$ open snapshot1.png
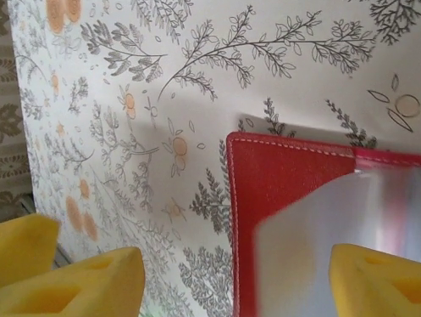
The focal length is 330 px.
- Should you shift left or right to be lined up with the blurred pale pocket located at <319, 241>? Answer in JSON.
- {"result": "right"}
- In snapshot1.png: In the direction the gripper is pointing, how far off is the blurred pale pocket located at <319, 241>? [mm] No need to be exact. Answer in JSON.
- {"result_mm": 33}
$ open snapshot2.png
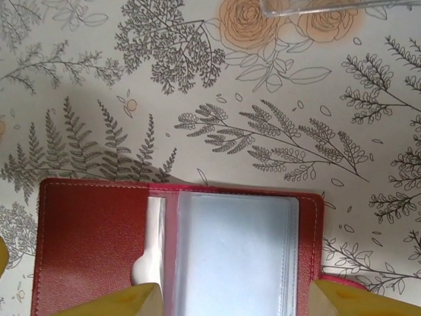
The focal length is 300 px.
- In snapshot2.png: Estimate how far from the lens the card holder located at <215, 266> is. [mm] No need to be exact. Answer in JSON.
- {"result_mm": 171}
